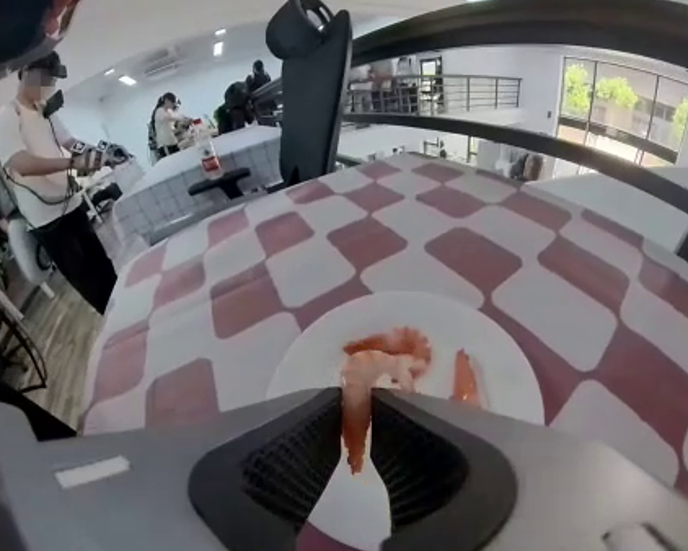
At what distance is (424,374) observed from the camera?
0.138 meters

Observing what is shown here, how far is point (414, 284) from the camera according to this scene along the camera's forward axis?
19.8 centimetres

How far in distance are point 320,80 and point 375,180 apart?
31.7 cm

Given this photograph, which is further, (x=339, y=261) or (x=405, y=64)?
(x=405, y=64)

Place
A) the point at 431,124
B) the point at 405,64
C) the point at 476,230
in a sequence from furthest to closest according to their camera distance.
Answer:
the point at 405,64
the point at 431,124
the point at 476,230

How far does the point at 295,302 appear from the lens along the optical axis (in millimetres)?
210

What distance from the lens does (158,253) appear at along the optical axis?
0.328 metres

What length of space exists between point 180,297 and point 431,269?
25.8 centimetres

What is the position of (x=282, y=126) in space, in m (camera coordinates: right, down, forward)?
(-0.218, -0.516, 0.762)

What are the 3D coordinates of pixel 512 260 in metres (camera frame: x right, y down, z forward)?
(0.153, -0.013, 0.195)

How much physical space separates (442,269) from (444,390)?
10.9 centimetres

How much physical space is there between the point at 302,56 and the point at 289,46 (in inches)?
2.00

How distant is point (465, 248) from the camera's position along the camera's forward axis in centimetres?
21.9

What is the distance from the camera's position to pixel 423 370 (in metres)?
0.139

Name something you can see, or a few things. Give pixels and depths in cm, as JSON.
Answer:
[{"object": "checkered cloth", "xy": [576, 277], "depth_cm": 16.2}, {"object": "plate", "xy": [511, 352], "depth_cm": 12.5}, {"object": "black chair", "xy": [313, 85], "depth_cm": 49.5}]

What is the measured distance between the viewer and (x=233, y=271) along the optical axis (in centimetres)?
25.9

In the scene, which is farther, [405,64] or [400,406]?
[405,64]

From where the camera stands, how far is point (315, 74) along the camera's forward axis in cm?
48.1
